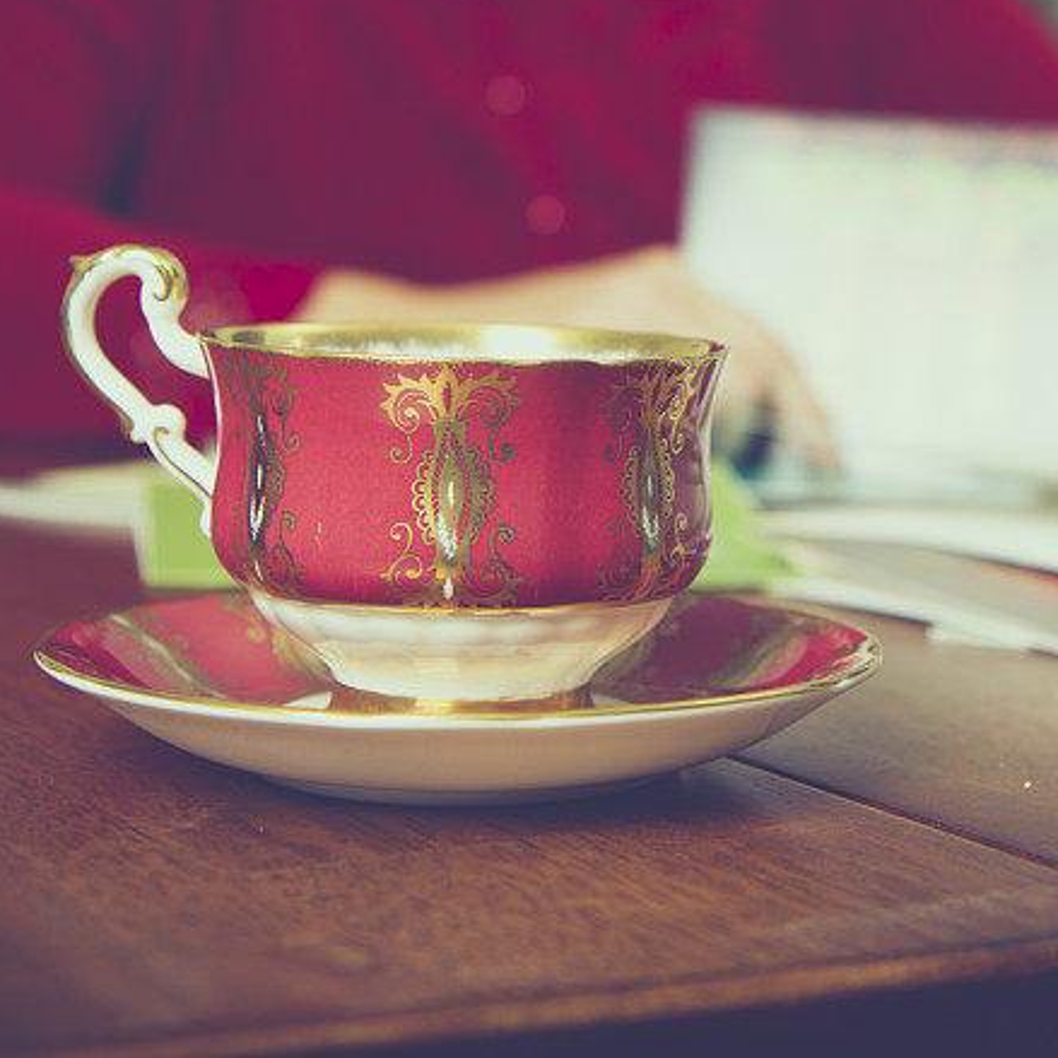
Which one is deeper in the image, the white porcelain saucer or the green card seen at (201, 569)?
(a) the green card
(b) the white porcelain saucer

a

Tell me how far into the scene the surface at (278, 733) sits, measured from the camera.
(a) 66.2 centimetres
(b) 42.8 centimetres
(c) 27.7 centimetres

b

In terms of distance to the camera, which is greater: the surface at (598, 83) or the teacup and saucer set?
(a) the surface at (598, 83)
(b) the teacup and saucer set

a

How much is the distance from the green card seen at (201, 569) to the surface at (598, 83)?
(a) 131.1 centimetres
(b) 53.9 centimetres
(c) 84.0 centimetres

b

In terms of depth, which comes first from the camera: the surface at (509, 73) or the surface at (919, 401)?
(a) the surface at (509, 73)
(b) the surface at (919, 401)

b

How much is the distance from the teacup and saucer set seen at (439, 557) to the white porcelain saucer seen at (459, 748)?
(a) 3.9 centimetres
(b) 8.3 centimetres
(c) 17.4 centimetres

a

